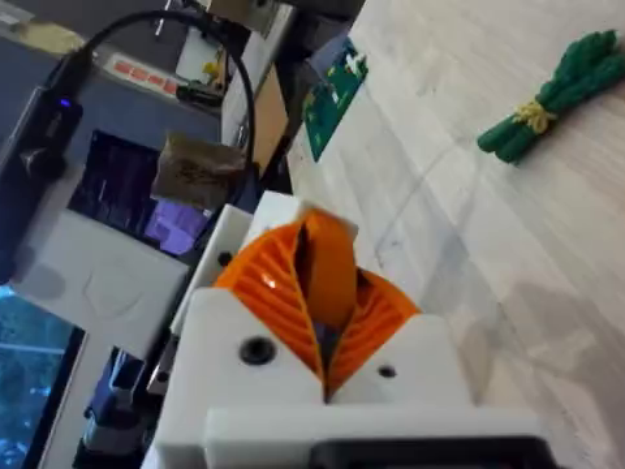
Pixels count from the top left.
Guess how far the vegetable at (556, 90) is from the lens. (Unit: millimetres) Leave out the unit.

298

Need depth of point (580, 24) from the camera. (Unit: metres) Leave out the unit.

0.325

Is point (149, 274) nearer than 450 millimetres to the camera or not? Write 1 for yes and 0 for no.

1

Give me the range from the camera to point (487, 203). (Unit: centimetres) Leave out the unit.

35.4

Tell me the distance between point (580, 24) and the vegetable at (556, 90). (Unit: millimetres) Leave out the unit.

69

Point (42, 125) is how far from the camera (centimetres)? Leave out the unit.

28.0

